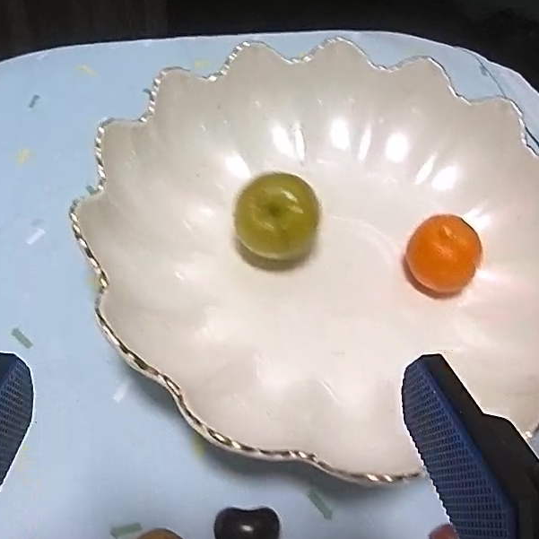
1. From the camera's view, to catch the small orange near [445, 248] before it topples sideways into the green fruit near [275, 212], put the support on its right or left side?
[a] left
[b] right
[a]
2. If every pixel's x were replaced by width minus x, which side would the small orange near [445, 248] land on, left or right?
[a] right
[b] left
[b]
